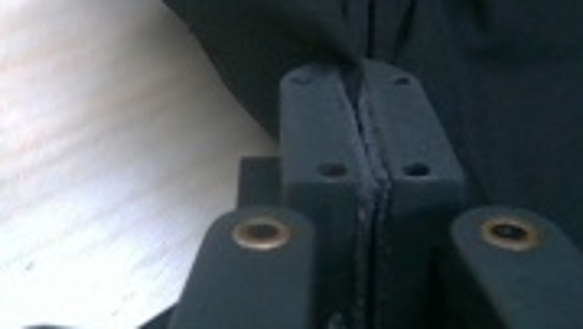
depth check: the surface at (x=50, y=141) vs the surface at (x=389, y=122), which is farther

surface at (x=50, y=141)

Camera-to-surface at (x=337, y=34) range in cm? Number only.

12.7

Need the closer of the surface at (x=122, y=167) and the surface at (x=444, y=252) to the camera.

surface at (x=444, y=252)

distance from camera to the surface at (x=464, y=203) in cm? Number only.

8.2

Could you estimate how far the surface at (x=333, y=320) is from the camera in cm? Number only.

8.6

